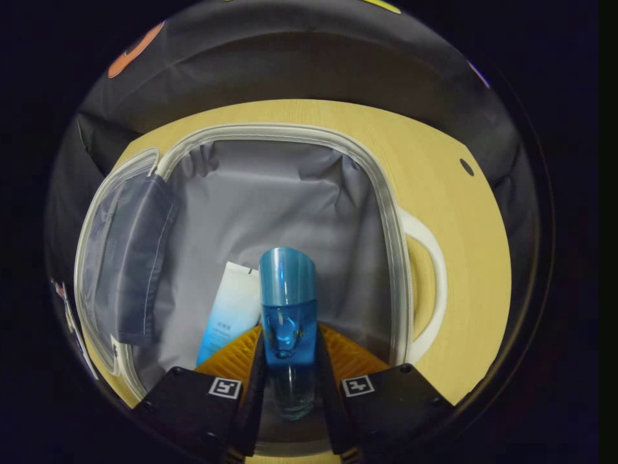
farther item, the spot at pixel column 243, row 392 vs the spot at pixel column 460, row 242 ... The spot at pixel column 460, row 242
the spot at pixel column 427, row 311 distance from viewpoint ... 20 cm
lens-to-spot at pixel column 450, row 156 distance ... 35 cm
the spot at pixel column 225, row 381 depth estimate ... 6 cm
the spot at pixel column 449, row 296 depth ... 21 cm
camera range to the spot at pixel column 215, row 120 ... 36 cm
